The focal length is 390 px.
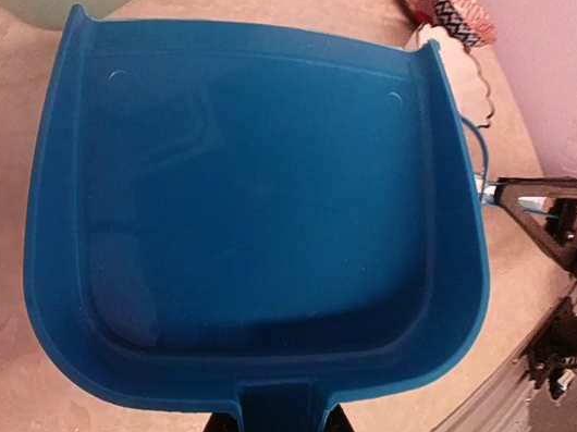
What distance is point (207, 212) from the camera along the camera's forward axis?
10.6 centimetres

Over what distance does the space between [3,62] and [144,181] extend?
0.663 feet

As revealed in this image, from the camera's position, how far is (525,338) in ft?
1.401

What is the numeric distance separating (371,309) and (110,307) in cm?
7.4

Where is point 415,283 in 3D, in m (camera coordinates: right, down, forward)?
(0.039, 0.020, 0.112)

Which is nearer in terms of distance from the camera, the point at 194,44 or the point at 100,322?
the point at 100,322

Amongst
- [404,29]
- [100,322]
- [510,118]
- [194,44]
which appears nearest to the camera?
[100,322]

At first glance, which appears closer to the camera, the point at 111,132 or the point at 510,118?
the point at 111,132

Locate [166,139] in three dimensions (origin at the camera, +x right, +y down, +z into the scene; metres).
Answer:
(-0.036, -0.022, 0.107)

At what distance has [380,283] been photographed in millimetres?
111

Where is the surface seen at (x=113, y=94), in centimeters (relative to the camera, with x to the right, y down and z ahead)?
(-5.3, -3.8, 10.5)

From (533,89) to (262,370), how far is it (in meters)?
0.760

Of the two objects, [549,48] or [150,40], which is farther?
[549,48]

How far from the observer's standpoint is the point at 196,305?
0.099m

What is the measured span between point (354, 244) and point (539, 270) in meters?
0.519

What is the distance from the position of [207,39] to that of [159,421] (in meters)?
0.207

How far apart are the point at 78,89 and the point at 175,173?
0.136 ft

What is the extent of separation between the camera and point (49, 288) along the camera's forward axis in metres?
0.077

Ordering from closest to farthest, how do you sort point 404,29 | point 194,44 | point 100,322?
1. point 100,322
2. point 194,44
3. point 404,29

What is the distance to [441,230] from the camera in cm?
11.2

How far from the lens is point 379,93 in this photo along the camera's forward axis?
12.3 centimetres

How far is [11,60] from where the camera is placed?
200 mm

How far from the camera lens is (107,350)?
0.088 m
